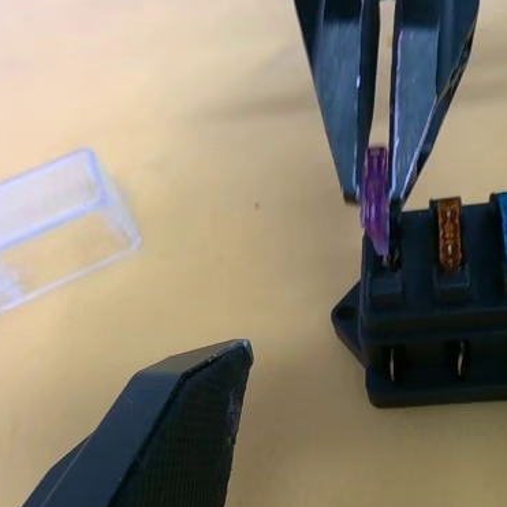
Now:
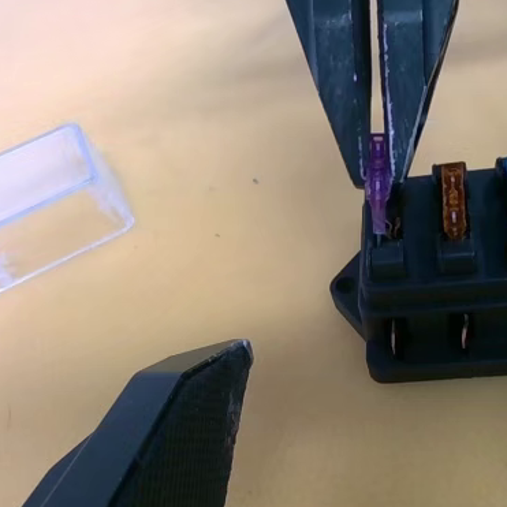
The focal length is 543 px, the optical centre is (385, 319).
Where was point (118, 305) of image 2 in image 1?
[122, 323]
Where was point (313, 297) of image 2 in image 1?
[314, 324]
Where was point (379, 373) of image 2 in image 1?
[378, 399]
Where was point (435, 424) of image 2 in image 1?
[426, 445]
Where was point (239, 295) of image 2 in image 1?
[241, 316]
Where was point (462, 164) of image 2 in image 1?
[458, 199]
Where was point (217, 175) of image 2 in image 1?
[224, 201]
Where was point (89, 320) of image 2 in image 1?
[94, 337]
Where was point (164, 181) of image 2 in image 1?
[172, 205]
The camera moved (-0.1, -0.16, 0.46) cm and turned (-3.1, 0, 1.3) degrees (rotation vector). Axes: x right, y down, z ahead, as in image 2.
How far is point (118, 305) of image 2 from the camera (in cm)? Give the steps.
In image 1: (122, 323)
Lens distortion: small
With the camera's turn undone = (122, 323) rotated by (3.1, 0, -1.3) degrees = (122, 300)
Disparity in y = 300 − 305 = -5 px, too small to triangulate
Depth by eye ≈ 15.9 cm
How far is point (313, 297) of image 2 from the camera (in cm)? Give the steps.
In image 1: (314, 324)
Lens distortion: small
With the camera's turn undone = (314, 324) rotated by (3.1, 0, -1.3) degrees = (314, 296)
Disparity in x = 314 − 313 = 1 px, too small to triangulate
Depth by eye ≈ 14.7 cm
